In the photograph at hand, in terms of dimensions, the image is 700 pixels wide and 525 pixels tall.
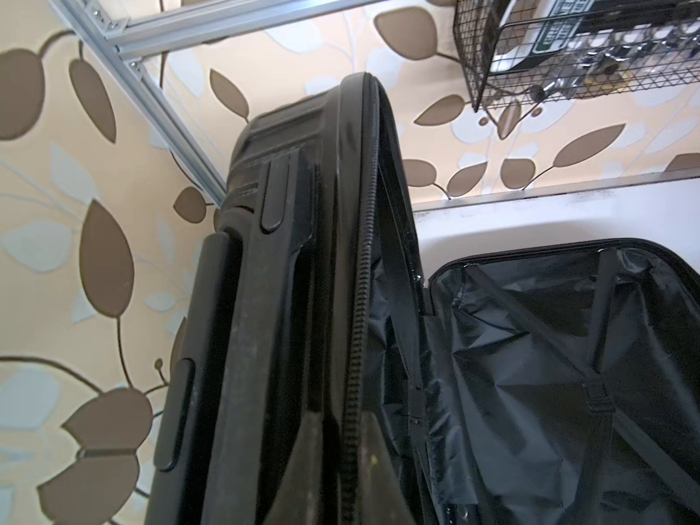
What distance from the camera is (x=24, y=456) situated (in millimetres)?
294

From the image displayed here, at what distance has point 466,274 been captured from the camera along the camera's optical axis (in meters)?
0.372

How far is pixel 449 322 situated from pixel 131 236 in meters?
0.477

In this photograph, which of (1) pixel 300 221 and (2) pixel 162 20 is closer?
(1) pixel 300 221

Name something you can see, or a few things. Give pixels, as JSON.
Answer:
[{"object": "zipper track", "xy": [359, 318]}]

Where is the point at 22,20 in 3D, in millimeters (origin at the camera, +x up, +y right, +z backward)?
(257, -372, -318)

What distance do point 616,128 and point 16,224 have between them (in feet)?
2.965

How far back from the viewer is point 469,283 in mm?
367

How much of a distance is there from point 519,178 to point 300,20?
52.4 cm

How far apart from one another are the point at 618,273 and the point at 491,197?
1.208ft

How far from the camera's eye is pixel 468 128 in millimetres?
544

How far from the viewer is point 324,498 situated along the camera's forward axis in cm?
7.2

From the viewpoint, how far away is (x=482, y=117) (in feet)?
1.728

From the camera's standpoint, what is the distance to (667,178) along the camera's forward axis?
61.0 cm

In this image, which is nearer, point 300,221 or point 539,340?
point 300,221

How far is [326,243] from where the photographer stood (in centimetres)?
10.9

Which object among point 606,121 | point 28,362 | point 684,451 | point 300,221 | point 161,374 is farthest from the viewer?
point 606,121

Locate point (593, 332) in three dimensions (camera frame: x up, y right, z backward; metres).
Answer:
(-0.069, 0.256, -0.317)
